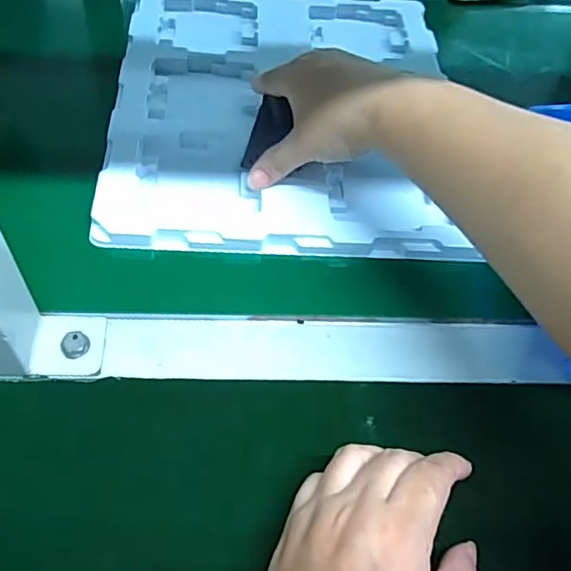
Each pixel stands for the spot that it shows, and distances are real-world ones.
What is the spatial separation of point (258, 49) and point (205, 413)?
0.35 meters

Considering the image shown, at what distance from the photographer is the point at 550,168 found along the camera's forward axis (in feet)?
0.77

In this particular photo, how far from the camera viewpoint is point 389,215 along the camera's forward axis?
0.40 meters

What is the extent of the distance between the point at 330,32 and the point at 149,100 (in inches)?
7.94

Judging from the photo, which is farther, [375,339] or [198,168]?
[198,168]

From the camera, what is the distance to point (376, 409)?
1.028 feet

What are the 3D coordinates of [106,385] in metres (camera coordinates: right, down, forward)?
(-0.104, 0.058, 0.302)

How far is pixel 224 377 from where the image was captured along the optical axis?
31.9cm

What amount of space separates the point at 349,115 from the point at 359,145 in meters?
0.02

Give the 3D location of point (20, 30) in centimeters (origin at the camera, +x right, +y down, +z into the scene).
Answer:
(-51.1, -48.7, 104.8)

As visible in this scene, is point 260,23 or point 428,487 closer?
point 428,487

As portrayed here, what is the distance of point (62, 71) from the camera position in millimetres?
1153

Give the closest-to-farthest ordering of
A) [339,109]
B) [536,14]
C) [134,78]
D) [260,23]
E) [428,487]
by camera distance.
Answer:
[428,487] < [339,109] < [134,78] < [260,23] < [536,14]

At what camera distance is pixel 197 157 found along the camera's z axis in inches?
16.70

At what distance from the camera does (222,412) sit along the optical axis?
30.5 centimetres

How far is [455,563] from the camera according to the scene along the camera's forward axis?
0.782ft

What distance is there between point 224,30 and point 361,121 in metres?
0.27

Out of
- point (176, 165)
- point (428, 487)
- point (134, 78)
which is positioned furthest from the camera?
point (134, 78)

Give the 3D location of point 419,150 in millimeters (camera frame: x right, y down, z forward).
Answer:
(68, -69, 296)

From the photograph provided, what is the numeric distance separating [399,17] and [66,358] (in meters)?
0.46

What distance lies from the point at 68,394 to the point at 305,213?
0.657ft

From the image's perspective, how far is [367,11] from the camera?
0.57m
